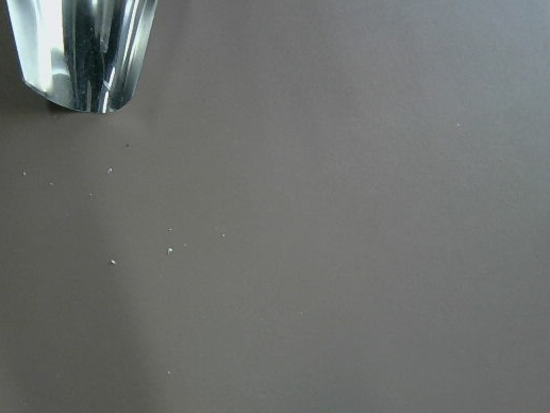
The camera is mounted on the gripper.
distance the spot at 264,0 to the spot at 20,331 (centimetres) = 28.1
the spot at 76,130 depth value (centimetres) = 32.8
depth to the spot at 20,331 (centimetres) = 33.9
